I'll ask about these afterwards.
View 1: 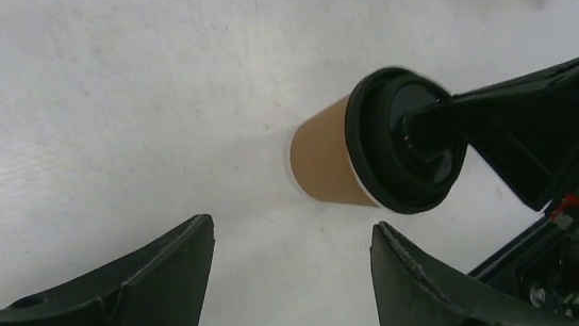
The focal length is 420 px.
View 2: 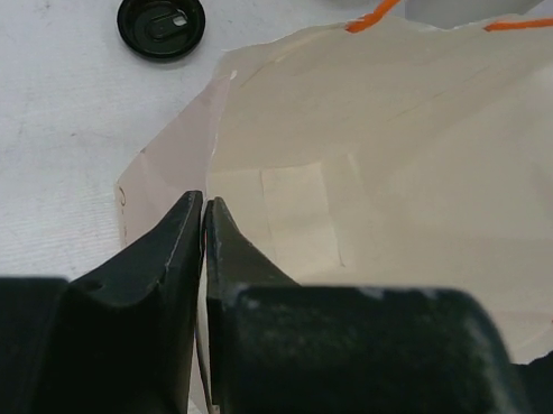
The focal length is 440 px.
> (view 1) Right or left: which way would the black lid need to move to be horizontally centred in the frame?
left
